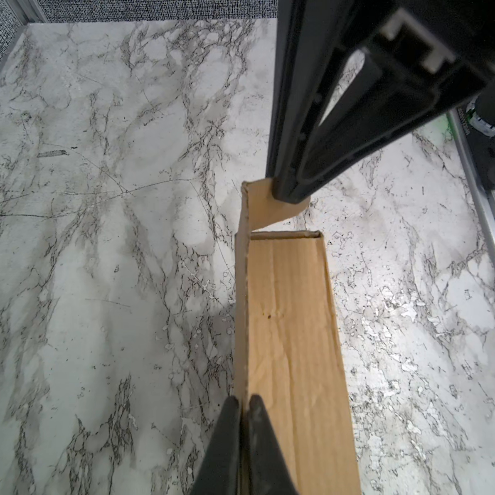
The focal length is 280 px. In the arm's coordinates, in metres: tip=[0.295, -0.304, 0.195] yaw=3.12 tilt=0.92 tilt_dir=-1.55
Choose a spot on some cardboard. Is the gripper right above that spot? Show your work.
Cardboard: pixel (288, 358)
Where the gripper would land: (238, 408)
Offset right in the picture ≈ 0.021 m
Offset up in the picture ≈ 0.016 m
Picture right, in the arm's axes = (cos(yaw), sin(yaw)) = (cos(3.12), sin(3.12)) = (-1.000, 0.022)
Picture up, in the arm's axes = (-sin(yaw), cos(yaw)) = (-0.022, -1.000)
Move = offset right * picture right + offset up * picture up = 0.021 * (-1.000, 0.022) + 0.016 * (-0.022, -1.000) = (-0.021, -0.016) m
Goal = tip + move = (0.295, -0.304) + (-0.021, -0.016) = (0.274, -0.320) m
Length of the move = sqrt((-0.021)^2 + (-0.016)^2) = 0.026 m
Lined up (within 0.02 m)? 0.026 >= 0.02, so no
